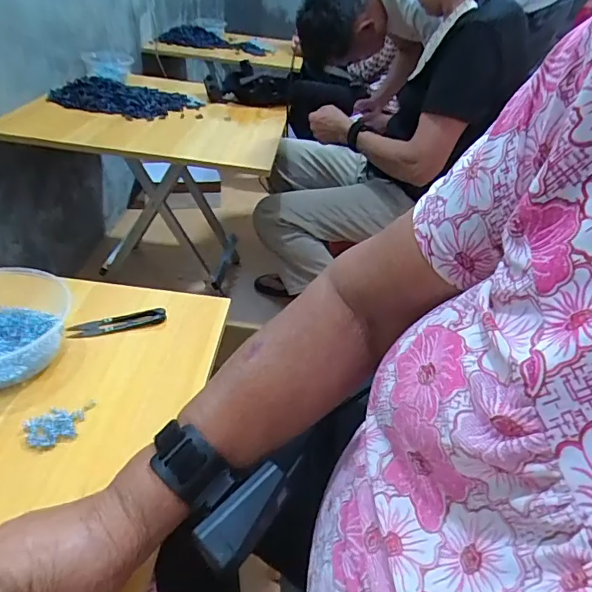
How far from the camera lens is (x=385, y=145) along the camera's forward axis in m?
1.012

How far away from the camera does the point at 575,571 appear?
17.2 centimetres

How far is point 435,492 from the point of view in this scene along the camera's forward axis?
0.243 m

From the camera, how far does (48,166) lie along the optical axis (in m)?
1.113

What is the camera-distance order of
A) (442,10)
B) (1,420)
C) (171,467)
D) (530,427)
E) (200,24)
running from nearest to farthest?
(530,427)
(171,467)
(1,420)
(442,10)
(200,24)

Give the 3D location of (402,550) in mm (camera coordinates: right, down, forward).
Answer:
(53, 127, 240)

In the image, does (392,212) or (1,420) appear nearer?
(1,420)

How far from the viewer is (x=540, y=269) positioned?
0.689 feet

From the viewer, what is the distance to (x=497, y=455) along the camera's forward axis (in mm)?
198

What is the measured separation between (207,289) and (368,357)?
1.069 metres

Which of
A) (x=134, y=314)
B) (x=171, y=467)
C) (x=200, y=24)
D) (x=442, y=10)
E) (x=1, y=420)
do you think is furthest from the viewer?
(x=200, y=24)

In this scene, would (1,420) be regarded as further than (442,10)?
No

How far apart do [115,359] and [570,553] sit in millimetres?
428

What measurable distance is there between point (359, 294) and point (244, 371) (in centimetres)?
9.6

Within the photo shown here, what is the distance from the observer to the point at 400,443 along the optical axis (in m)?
0.260

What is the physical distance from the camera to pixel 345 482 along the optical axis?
0.349m

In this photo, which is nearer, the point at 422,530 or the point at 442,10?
the point at 422,530

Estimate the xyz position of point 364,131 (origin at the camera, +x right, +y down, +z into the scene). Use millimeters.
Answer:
(152, -365, 1072)

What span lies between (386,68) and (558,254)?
203.7 centimetres

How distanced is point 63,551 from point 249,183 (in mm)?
1804

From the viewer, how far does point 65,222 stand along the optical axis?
1.293 m

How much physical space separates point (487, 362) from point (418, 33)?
1.449m

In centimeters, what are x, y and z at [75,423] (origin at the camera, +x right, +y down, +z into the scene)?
(-19.6, 11.4, 42.9)
